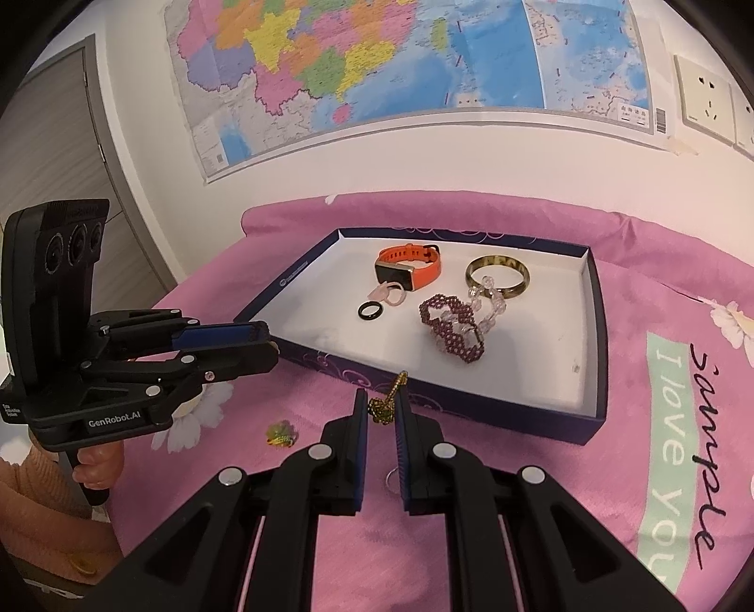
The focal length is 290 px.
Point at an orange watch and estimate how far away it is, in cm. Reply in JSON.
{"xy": [389, 266], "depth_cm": 26.6}
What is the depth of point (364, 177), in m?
0.403
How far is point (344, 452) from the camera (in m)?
0.082
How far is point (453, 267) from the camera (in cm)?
28.3
